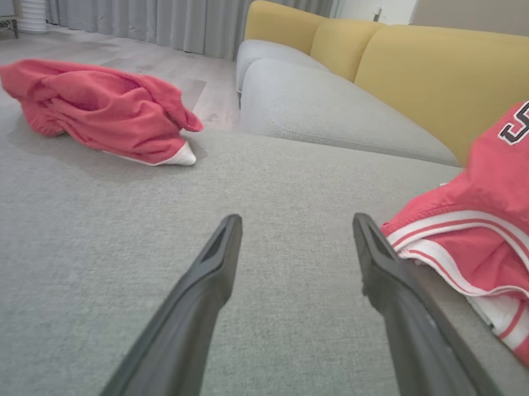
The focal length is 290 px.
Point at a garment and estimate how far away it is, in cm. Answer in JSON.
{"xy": [118, 109], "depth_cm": 24.4}
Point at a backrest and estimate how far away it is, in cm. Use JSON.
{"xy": [451, 76], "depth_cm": 90.9}
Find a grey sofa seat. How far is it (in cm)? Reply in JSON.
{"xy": [304, 106], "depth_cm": 74.1}
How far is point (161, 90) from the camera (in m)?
0.282
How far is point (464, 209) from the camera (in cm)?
23.0
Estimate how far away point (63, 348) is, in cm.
13.7
